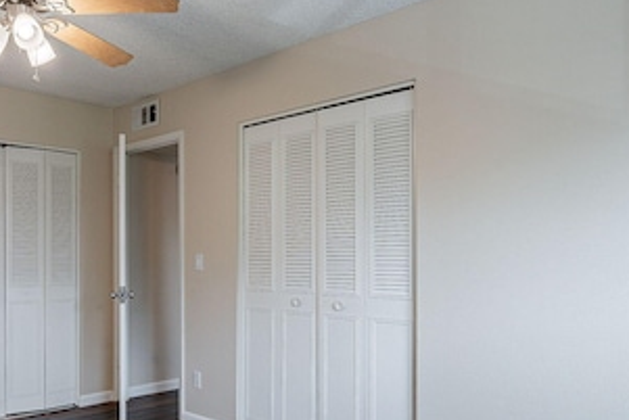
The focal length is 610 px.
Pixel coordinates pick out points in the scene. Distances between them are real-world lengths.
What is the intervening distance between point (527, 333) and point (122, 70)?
2.89 m

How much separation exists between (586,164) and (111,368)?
375 centimetres

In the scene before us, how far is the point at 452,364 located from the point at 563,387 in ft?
1.57

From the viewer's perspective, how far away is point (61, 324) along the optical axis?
4.55 m

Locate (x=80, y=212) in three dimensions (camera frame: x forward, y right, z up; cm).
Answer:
(473, -190, -1)

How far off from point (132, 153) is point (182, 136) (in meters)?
0.93

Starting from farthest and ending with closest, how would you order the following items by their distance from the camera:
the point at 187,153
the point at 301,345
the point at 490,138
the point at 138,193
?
the point at 138,193 > the point at 187,153 > the point at 301,345 > the point at 490,138

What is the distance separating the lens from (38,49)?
2.41 meters

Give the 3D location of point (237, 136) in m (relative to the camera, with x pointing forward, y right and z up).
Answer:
(4.15, -0.54, 0.48)

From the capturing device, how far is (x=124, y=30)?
3.37 m

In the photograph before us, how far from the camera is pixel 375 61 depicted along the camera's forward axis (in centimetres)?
354

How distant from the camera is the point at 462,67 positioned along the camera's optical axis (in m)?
3.23

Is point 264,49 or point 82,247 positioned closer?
point 264,49

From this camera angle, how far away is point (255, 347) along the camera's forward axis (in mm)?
3995

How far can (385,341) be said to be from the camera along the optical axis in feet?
11.2

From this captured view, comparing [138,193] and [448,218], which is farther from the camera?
[138,193]

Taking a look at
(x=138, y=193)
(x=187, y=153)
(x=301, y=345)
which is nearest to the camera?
(x=301, y=345)

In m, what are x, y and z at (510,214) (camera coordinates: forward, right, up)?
(3.04, 0.84, -0.04)

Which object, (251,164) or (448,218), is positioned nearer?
(448,218)

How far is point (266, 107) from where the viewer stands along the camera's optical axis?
13.1 ft

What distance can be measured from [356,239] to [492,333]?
2.87 feet

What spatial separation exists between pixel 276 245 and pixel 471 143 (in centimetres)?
132

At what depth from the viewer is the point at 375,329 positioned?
345 centimetres
